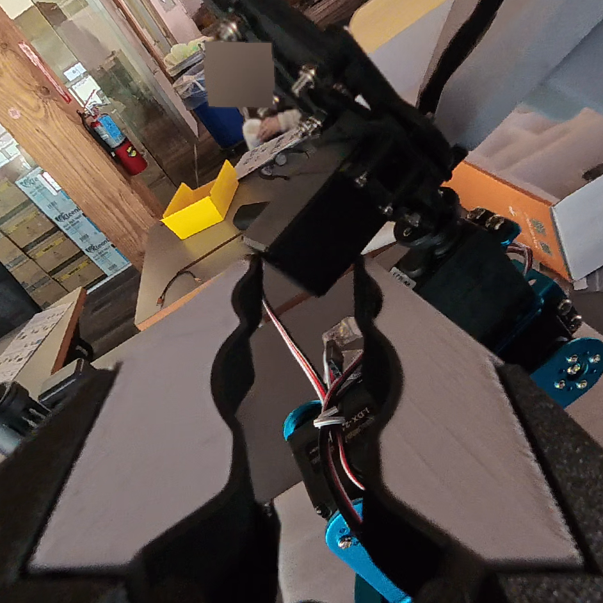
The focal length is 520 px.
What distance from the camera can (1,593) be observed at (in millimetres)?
60

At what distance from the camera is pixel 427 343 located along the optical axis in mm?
98

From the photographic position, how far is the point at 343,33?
0.385 ft

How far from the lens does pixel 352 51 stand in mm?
118

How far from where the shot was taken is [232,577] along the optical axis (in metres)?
0.411

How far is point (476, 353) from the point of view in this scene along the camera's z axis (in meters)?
0.096

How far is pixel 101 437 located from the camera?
80 millimetres

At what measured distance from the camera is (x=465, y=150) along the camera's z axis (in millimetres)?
148

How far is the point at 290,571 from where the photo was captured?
1.289ft
